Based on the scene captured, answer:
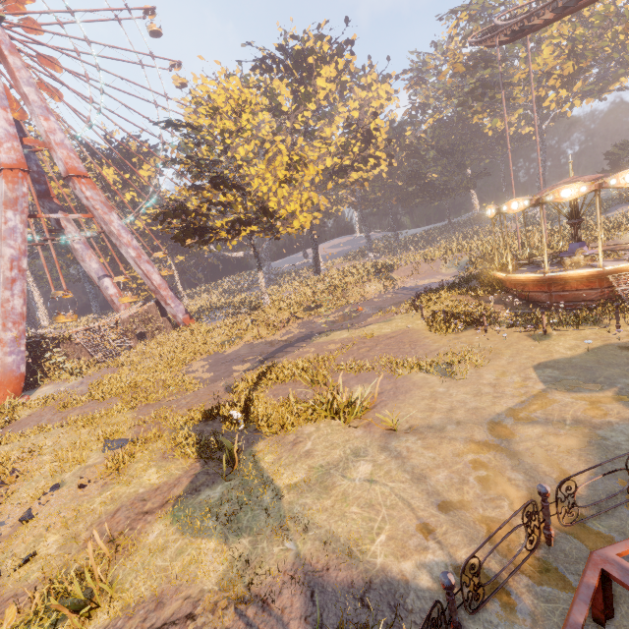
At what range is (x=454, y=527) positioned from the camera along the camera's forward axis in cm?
518

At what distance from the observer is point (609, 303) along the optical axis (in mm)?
14016

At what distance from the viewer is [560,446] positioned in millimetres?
6332

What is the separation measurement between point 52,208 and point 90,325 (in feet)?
39.9

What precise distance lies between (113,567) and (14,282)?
912 inches

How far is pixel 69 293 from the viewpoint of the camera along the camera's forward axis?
1041 inches

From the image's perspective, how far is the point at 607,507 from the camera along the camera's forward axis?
4.91 metres

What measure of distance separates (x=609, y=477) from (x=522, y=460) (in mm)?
1270

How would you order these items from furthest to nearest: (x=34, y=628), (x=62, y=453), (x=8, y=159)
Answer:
(x=8, y=159), (x=62, y=453), (x=34, y=628)

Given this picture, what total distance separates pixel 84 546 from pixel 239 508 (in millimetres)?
3501

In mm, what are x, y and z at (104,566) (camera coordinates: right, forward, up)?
(-4087, 6125, -4910)

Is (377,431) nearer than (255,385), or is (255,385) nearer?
(377,431)

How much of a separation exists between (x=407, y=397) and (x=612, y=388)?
487 centimetres

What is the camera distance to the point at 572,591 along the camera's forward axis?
13.1 feet

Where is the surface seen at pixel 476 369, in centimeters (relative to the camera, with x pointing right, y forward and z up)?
(522, 1016, -176)

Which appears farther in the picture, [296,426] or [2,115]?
[2,115]

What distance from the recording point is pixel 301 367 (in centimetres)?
1328

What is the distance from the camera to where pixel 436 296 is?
19.4 metres

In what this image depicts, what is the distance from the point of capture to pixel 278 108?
36656mm

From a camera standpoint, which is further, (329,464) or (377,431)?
(377,431)

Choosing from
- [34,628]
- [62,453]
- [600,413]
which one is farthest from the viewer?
[62,453]

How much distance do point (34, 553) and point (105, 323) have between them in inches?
1108

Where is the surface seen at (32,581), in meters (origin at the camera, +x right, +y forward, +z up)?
(-5.55, 6.20, -5.26)
